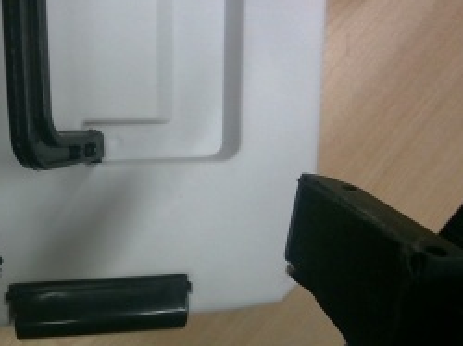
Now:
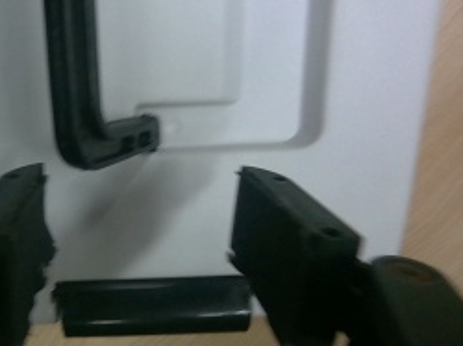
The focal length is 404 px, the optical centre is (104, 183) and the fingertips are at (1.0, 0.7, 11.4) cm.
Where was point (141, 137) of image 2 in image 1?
[87, 148]
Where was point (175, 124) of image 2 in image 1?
[117, 140]
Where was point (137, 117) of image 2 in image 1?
[84, 131]
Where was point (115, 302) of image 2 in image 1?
[65, 303]
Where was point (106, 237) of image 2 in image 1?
[58, 241]
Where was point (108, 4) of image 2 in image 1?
[58, 34]
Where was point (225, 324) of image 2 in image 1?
[164, 322]
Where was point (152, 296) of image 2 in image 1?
[99, 296]
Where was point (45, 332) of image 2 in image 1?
out of view
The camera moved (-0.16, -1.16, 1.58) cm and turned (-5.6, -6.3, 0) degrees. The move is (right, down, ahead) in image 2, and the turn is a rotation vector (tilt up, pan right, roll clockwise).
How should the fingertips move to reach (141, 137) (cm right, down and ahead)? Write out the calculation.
Match in image 1: (87, 148)
Lens distortion: small
Without the rotation = (87, 148) rotated by (5.6, 6.3, 0) degrees = (132, 108)
Shift in y = 108 - 137 = -29 px
Pixels from centre = 108 - 183 = -75 px
Depth = (focal length * move down - pixels from centre * move ahead) / shift = (404 * (-1.16) - (-75) * 1.58) / (-29) = (-468.64 - (-118.5)) / (-29) = -350.14 / (-29) = 12.1 cm
Right of the camera = (x - centre x) * depth / focal length = (141 - 104) * 12.1 / 404 = 1.1 cm
Down from the camera = (y - centre y) * depth / focal length = (137 - 183) * 12.1 / 404 = -1.4 cm
From the fingertips = (right, down, depth) - fingertips = (1.1, -1.4, 12.1) - (1.0, 0.7, 11.4) = (0.1, -2.1, 0.7) cm
Is that point where the fingertips would close? no
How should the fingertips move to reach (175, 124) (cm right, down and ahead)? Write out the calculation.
Match in image 1: (117, 140)
Lens distortion: small
Without the rotation = (117, 140) rotated by (5.6, 6.3, 0) degrees = (162, 99)
Shift in y = 99 - 124 = -25 px
Pixels from centre = 99 - 183 = -84 px
Depth = (focal length * move down - pixels from centre * move ahead) / shift = (404 * (-1.16) - (-84) * 1.58) / (-25) = (-468.64 - (-132.72)) / (-25) = -335.92 / (-25) = 13.4 cm
Right of the camera = (x - centre x) * depth / focal length = (175 - 104) * 13.4 / 404 = 2.4 cm
Down from the camera = (y - centre y) * depth / focal length = (124 - 183) * 13.4 / 404 = -2.0 cm
From the fingertips = (right, down, depth) - fingertips = (2.4, -2.0, 13.4) - (1.0, 0.7, 11.4) = (1.4, -2.7, 2.0) cm
Is that point where the fingertips would close? no
